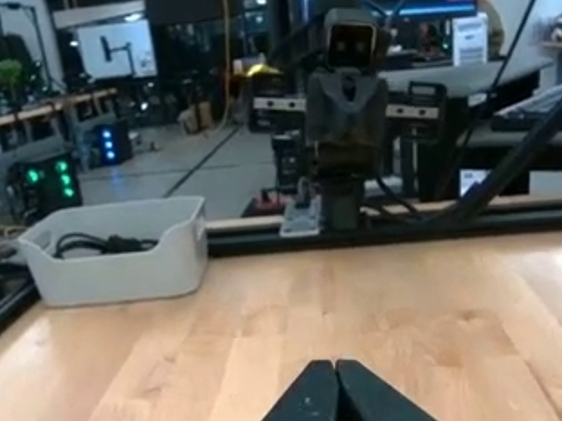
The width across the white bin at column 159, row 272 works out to one hundred ninety-two millimetres.
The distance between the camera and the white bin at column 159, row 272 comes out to six hundred twenty-six millimetres.
